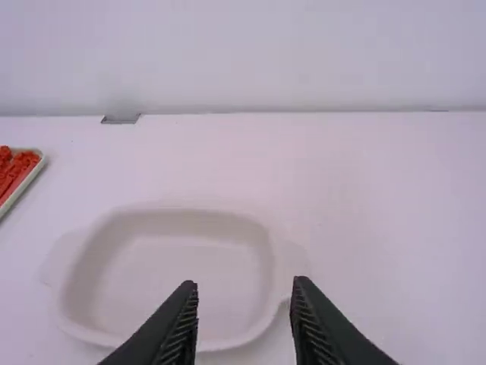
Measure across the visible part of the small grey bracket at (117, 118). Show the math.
Real size ≈ 6.8 cm
Edges: (102, 118), (138, 118)
Size in pixels = 138 - 102 = 36 px
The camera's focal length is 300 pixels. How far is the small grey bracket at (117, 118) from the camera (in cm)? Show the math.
Distance from the camera = focal length × real size / size in pixels = 300 × 6.8 / 36 = 56.7 cm
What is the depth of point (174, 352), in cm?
6.7
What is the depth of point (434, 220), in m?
0.348
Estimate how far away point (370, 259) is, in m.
0.311
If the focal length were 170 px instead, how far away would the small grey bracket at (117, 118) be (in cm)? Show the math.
Distance from the camera = focal length × real size / size in pixels = 170 × 6.8 / 36 = 32.1 cm
